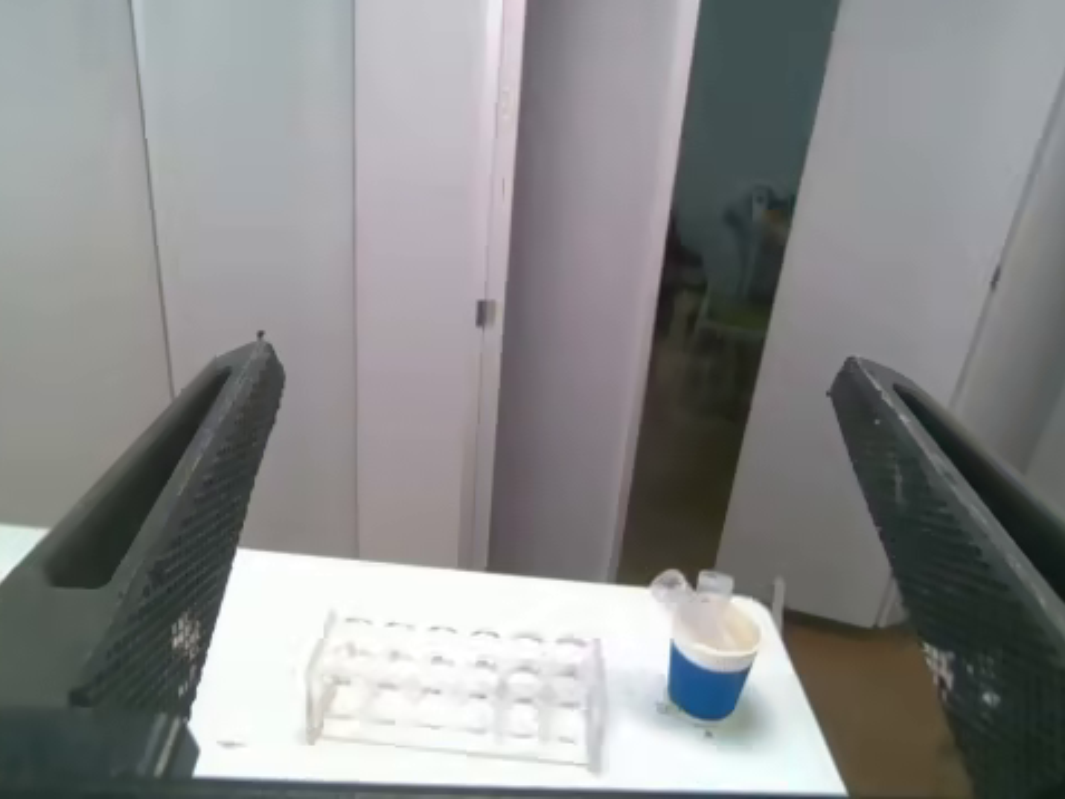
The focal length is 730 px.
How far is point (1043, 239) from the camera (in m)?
1.40
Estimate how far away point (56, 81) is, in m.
1.28
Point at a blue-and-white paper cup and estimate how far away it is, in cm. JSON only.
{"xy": [708, 672], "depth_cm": 59.8}
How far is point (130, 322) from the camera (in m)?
1.48
